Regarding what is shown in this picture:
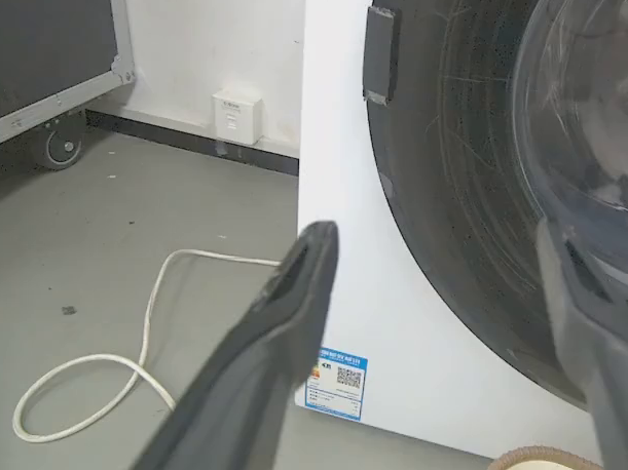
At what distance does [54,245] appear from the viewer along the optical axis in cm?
96.2

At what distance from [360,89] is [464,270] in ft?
0.537

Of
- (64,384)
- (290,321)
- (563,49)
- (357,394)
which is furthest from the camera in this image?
(64,384)

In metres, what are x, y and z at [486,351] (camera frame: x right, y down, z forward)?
(0.166, 0.116, 0.476)

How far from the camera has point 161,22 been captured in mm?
1089

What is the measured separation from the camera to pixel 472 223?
1.226 feet

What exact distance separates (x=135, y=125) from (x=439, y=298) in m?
1.011

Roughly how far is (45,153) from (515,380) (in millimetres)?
1013

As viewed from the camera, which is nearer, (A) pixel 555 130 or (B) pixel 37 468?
(A) pixel 555 130

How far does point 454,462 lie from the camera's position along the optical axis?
1.935ft

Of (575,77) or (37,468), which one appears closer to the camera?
(575,77)

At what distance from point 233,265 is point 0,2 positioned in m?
0.538

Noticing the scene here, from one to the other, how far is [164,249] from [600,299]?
3.024 ft

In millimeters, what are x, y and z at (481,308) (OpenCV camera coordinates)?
(137, 63, 403)

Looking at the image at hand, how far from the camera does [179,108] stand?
1.197 meters

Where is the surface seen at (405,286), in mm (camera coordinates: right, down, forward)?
(84, 50, 471)

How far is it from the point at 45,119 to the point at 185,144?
28.9cm

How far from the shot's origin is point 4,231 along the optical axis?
100.0cm

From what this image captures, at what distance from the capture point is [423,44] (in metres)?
0.318

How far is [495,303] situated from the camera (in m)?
0.395

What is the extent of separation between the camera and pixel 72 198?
42.83 inches

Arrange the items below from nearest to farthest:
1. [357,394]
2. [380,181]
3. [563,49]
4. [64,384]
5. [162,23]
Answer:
[563,49]
[380,181]
[357,394]
[64,384]
[162,23]

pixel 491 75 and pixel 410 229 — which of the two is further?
pixel 410 229
